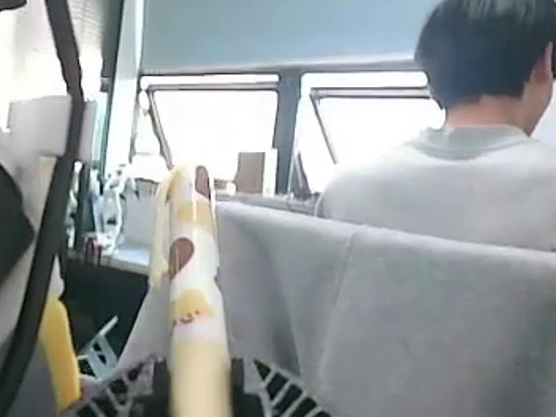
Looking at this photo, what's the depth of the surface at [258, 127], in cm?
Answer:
It's about 264.4 cm away.
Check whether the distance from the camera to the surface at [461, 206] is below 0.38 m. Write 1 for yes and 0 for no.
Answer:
0
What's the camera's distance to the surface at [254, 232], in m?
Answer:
0.613 m from the camera.
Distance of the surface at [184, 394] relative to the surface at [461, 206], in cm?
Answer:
Somewhere around 59.1 cm.
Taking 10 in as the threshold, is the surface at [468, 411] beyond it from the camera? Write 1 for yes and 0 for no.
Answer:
1
